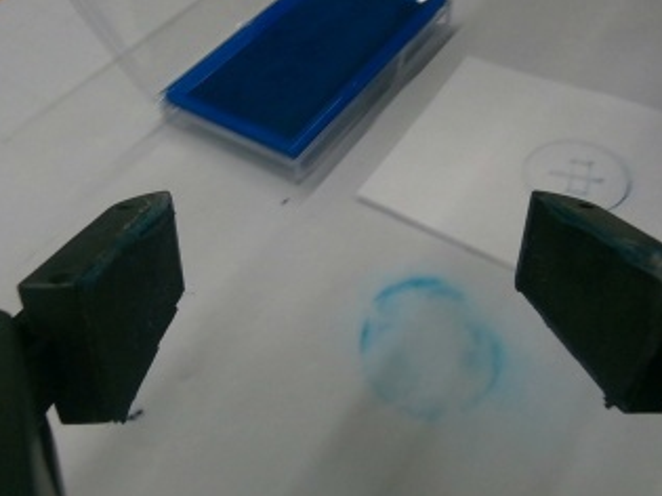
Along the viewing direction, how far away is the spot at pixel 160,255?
9.1 cm, roughly.

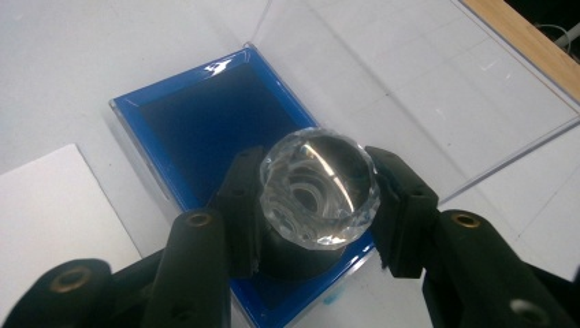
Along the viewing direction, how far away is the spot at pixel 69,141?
14.9 cm, roughly.

